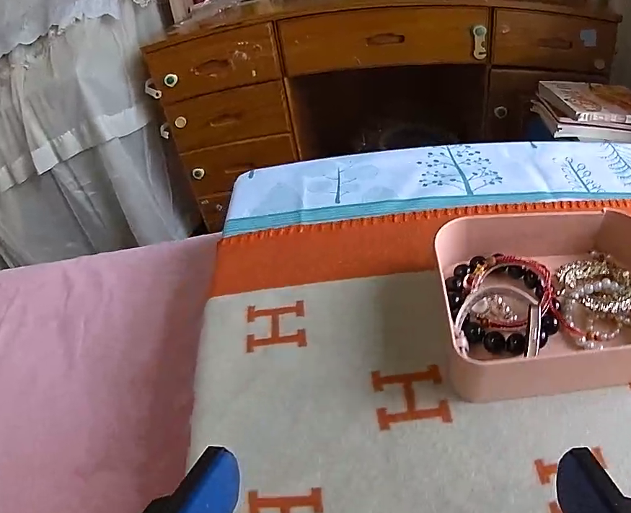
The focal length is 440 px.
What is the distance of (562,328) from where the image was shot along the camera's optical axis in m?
0.276

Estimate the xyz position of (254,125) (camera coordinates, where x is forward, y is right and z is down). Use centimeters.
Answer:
(114.0, -16.7, -34.7)

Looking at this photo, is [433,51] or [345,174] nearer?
[345,174]

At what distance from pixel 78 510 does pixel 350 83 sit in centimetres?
131.8

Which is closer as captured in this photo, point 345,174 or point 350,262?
point 350,262

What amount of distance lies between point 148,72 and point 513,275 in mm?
1106

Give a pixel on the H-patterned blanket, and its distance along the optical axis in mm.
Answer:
(324, 423), 266 mm

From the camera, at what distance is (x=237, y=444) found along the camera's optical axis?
266mm

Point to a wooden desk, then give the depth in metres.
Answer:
(381, 63), 1.000 metres

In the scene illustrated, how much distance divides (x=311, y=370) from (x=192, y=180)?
1.065 metres

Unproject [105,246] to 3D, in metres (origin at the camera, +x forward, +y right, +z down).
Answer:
(1.276, -0.654, -0.054)

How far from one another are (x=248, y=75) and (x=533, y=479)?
1.055 metres

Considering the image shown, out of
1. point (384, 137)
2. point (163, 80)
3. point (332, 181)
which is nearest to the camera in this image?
point (332, 181)

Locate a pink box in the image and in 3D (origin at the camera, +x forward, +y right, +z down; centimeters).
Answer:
(569, 376), at (23.0, 15.3, 7.0)

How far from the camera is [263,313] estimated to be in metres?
0.343

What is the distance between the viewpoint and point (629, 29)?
2.645 feet

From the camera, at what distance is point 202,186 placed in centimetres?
127.4

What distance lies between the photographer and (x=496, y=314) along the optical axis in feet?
0.921

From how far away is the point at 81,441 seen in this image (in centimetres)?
43.3

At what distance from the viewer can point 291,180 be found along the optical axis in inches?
18.86
